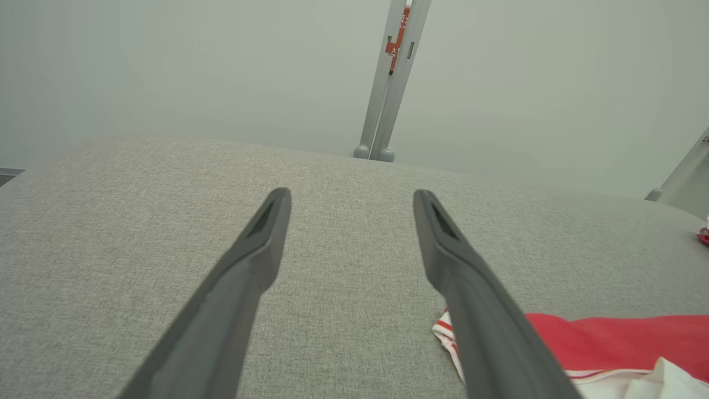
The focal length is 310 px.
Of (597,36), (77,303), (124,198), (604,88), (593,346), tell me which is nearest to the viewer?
(77,303)

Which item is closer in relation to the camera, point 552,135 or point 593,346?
point 593,346

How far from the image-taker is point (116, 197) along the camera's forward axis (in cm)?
28.8

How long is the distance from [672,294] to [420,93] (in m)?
0.56

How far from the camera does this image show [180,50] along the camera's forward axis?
0.61 meters

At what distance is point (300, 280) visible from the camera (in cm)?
25.0

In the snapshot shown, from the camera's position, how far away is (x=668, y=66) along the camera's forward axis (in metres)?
0.75

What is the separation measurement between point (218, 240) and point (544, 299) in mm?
298

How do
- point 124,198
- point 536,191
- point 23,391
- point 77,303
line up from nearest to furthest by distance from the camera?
1. point 23,391
2. point 77,303
3. point 124,198
4. point 536,191

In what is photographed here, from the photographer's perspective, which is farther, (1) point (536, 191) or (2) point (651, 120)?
(2) point (651, 120)

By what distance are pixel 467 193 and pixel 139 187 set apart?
0.40 m

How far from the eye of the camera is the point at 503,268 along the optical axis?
1.011 feet

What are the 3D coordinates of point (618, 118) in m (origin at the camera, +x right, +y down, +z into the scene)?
(0.722, -0.222, 0.827)

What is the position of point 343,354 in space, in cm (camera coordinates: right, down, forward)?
(-0.8, 10.5, 21.3)

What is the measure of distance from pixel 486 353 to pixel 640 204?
0.68m

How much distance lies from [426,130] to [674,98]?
0.70 metres

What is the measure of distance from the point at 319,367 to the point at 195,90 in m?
0.67

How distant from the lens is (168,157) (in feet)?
1.19

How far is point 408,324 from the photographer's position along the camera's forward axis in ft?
0.78

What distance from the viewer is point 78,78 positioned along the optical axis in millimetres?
607

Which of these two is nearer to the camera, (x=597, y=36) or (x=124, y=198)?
(x=124, y=198)

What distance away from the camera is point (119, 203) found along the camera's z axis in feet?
0.92

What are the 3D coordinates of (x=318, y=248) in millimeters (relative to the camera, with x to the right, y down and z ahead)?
(-33, 44, 281)
